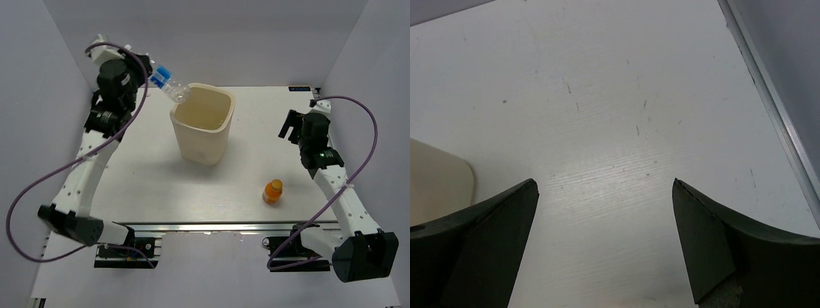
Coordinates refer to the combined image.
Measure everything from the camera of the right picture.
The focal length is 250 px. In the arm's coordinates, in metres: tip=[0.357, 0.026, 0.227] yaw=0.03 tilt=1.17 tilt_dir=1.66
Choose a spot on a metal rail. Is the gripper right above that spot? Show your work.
Metal rail: at (768, 109)
Spot straight below the gripper: (631, 211)
Gap right in the picture ≈ 0.207 m
Gap up in the picture ≈ 0.148 m
Picture right, in the arm's axes = (cos(yaw), sin(yaw)) = (cos(0.03), sin(0.03)) = (1.000, 0.030)
Picture up, in the arm's axes = (-sin(yaw), cos(yaw)) = (-0.030, 1.000)
Move = gap right × picture right + gap up × picture up = 0.207 × (1.000, 0.030) + 0.148 × (-0.030, 1.000) = (0.203, 0.154) m
New position = tip + move = (0.357, 0.026) + (0.203, 0.154) = (0.560, 0.180) m
Length of the move = √(0.203² + 0.154²) = 0.255 m
Lined up (within 0.02 m)? 0.255 ≥ 0.02, so no
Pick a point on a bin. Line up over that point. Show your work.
Bin: at (435, 183)
Spot straight below the gripper: (631, 211)
Gap right in the picture ≈ -0.236 m
Gap up in the picture ≈ 0.028 m
Picture right, in the arm's axes = (cos(yaw), sin(yaw)) = (cos(0.03), sin(0.03)) = (1.000, 0.030)
Picture up, in the arm's axes = (-sin(yaw), cos(yaw)) = (-0.030, 1.000)
Move = gap right × picture right + gap up × picture up = -0.236 × (1.000, 0.030) + 0.028 × (-0.030, 1.000) = (-0.237, 0.021) m
New position = tip + move = (0.357, 0.026) + (-0.237, 0.021) = (0.120, 0.047) m
Length of the move = √((-0.237)² + 0.021²) = 0.238 m
Lined up before the move (within 0.02 m)? 0.238 ≥ 0.02, so no
